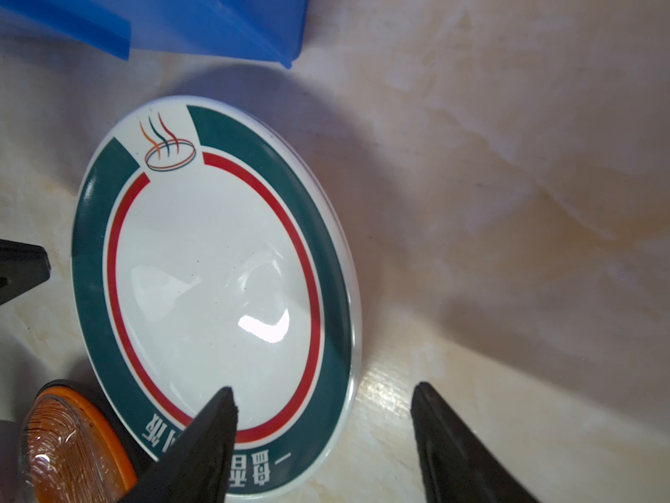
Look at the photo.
(1) The spot at pixel x=340, y=444 or the spot at pixel x=312, y=217, which one's closer?
Solution: The spot at pixel x=312, y=217
(2) Farther one, the spot at pixel x=503, y=133 or the spot at pixel x=69, y=384?
Solution: The spot at pixel x=69, y=384
(3) how far is the spot at pixel x=312, y=217 from the spot at pixel x=441, y=335 in real life
Answer in centimetres.
Solution: 6.9 centimetres
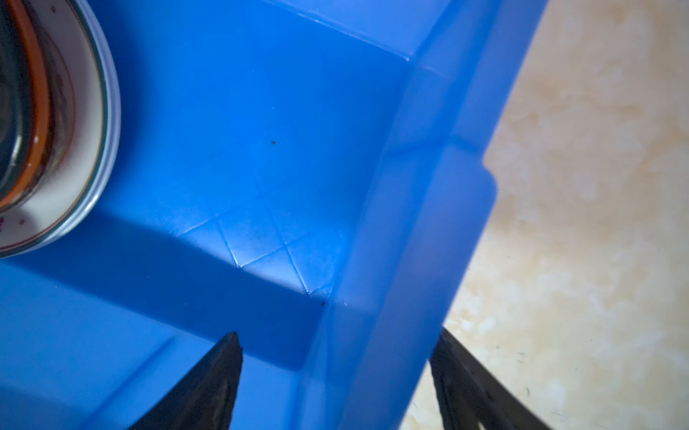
(4) The spot at pixel x=411, y=266 or the spot at pixel x=387, y=54, which one's closer?
Solution: The spot at pixel x=411, y=266
(5) Farther one, the spot at pixel x=589, y=84 or the spot at pixel x=464, y=259?
Solution: The spot at pixel x=589, y=84
(6) how far is the spot at pixel x=411, y=266 from the spot at pixel x=589, y=84 in real life
Answer in centimetres.
Solution: 18.5 centimetres
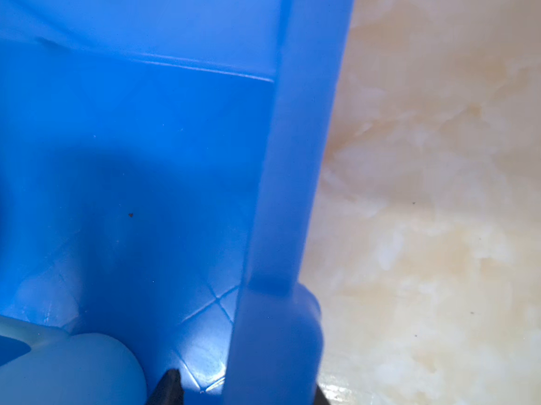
(7) The spot at pixel x=500, y=84 or the spot at pixel x=304, y=337, which one's closer?
Solution: The spot at pixel x=304, y=337
(8) Farther one, the spot at pixel x=349, y=166 or the spot at pixel x=303, y=205?
Solution: The spot at pixel x=349, y=166
(9) how far is the spot at pixel x=304, y=337 from the spot at pixel x=326, y=321 in real life
Answer in centimetres.
Solution: 10.6 centimetres
